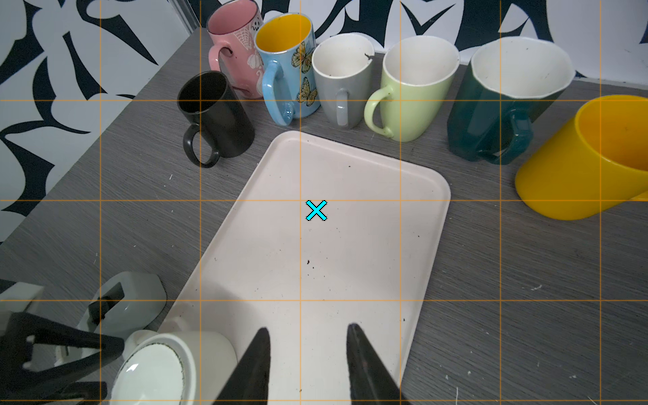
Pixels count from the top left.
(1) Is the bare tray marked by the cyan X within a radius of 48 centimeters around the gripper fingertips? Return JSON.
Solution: {"value": true}
